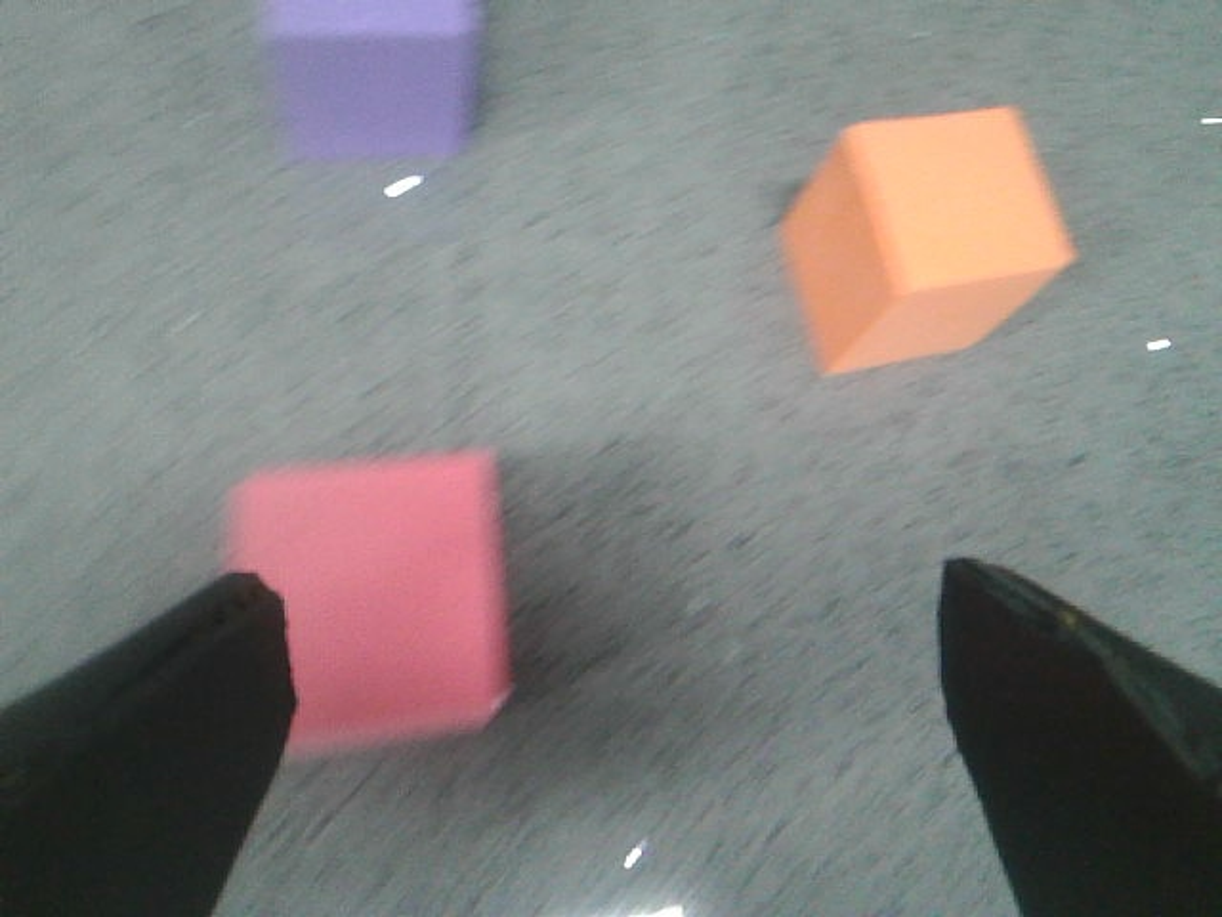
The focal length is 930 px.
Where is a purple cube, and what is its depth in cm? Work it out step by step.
Location: (375, 75)
Endpoints: (273, 79), (476, 79)
Apparent size = 476 - 273 = 203 px
True size ~ 6.3 cm
Distance from the camera = focal length * true size / apparent size = 930 * 6.3 / 203 = 28.9 cm
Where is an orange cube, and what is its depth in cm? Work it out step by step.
Location: (927, 230)
Endpoints: (791, 272), (1050, 193)
Apparent size = sqrt((1050 - 791)**2 + (272 - 193)**2) = 271 px
True size ~ 8.8 cm
Distance from the camera = focal length * true size / apparent size = 930 * 8.8 / 271 = 30.2 cm
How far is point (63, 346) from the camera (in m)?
0.291
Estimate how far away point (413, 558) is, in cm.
22.5
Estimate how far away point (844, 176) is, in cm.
30.1
